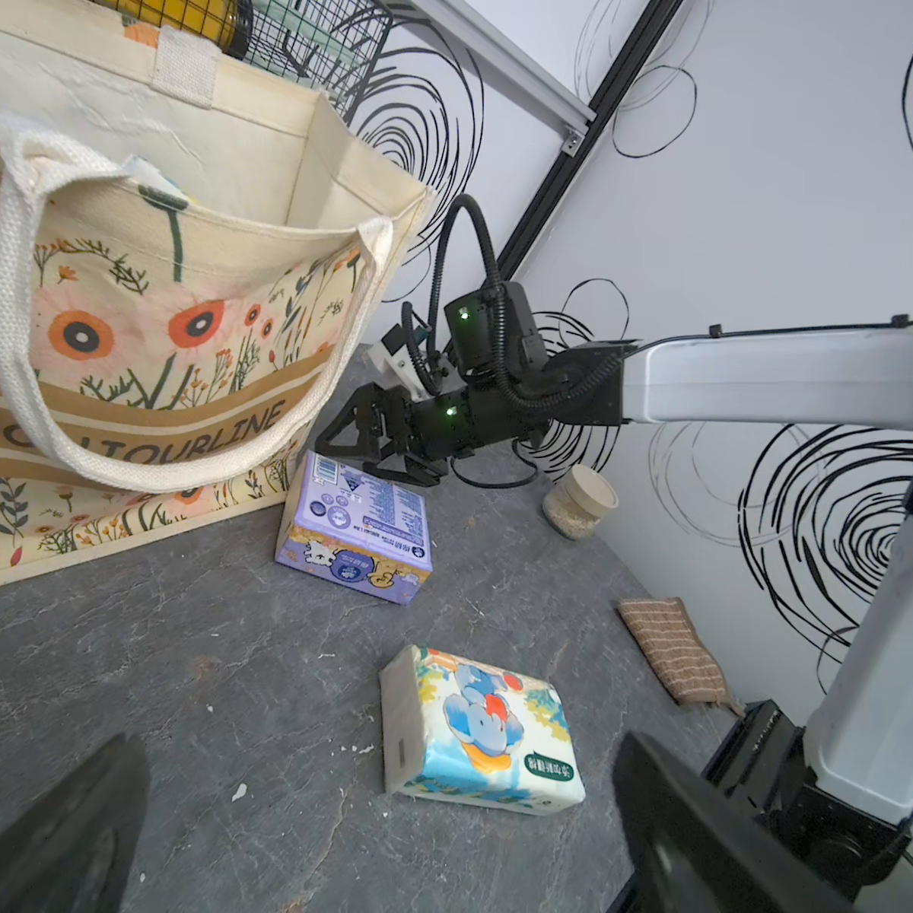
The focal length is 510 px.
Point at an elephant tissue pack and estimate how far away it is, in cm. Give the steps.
Location: (477, 736)
Edges: (383, 716), (571, 744)
Size in the image = sqrt((571 - 383)^2 + (744 - 716)^2) = 190 px
True size: about 15.0 cm
Depth = focal length * true size / size in the image = 510 * 15.0 / 190 = 40.3 cm
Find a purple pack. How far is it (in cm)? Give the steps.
Location: (355, 534)
Edges: (286, 504), (430, 556)
Size in the image = sqrt((430 - 286)^2 + (556 - 504)^2) = 153 px
True size: about 14.0 cm
Depth = focal length * true size / size in the image = 510 * 14.0 / 153 = 46.7 cm
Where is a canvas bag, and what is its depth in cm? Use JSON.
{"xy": [46, 287], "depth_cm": 21.1}
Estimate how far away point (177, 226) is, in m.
0.207
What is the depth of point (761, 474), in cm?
68.0
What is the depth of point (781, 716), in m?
0.669
